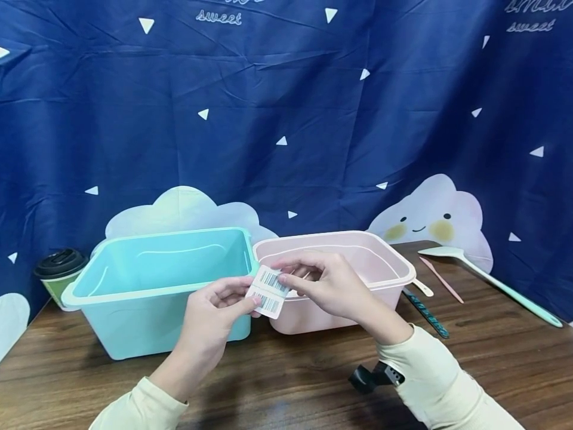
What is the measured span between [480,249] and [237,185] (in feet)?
2.041

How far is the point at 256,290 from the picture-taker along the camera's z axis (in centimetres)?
37.2

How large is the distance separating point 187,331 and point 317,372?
0.825ft

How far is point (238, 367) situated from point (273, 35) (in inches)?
25.00

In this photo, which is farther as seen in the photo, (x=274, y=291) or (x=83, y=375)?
(x=83, y=375)

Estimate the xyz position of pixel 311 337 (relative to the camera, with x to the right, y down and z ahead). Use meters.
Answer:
(0.046, 0.253, 0.531)

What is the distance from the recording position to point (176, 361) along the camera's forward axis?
0.295 m

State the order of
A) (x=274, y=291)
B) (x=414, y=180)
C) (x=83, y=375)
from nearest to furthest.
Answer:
(x=274, y=291)
(x=83, y=375)
(x=414, y=180)

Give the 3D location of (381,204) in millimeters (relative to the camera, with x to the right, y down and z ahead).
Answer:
(237, -28, 720)

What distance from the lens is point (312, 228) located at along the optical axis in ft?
2.433

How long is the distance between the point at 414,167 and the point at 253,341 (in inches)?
21.46

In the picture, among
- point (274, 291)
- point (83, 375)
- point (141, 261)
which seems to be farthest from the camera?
point (141, 261)

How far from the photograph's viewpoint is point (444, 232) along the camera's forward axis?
0.831 metres

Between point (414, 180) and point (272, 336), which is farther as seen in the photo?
point (414, 180)

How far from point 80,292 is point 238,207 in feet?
1.153

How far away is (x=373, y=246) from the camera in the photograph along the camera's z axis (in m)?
0.625

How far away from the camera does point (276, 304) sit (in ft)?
1.225

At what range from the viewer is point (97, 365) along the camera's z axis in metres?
0.474

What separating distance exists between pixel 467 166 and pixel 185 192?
0.669 m

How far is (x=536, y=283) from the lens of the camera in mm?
603

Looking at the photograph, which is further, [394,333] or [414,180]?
[414,180]

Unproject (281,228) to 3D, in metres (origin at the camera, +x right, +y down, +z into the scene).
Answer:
(-0.014, 0.040, 0.740)

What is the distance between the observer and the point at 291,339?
1.733ft
